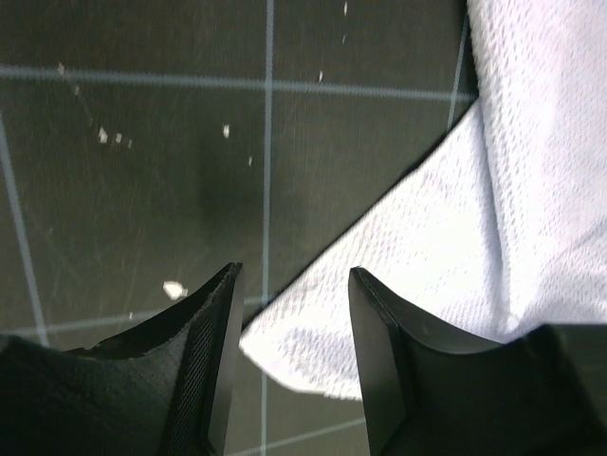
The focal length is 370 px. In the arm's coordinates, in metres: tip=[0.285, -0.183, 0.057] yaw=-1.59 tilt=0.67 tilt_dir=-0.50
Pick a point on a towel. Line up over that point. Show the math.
Towel: at (489, 237)
Going straight down, the gripper lands at: (265, 240)
Offset right in the image ~ 0.151 m
Offset up in the image ~ -0.014 m
Image right, in the arm's axes = (cos(yaw), sin(yaw)) = (cos(-1.59), sin(-1.59)) = (-0.019, -1.000)
Image up, in the arm's axes = (-sin(yaw), cos(yaw)) = (1.000, -0.019)
Move = offset right * image right + offset up * image up = 0.151 * (-0.019, -1.000) + (-0.014) * (1.000, -0.019) = (-0.017, -0.151) m
Goal = tip + move = (0.285, -0.183) + (-0.017, -0.151) = (0.268, -0.334) m
Length of the move = sqrt((-0.017)**2 + (-0.151)**2) = 0.152 m
Lined up before moving (within 0.02 m)? 0.152 >= 0.02, so no
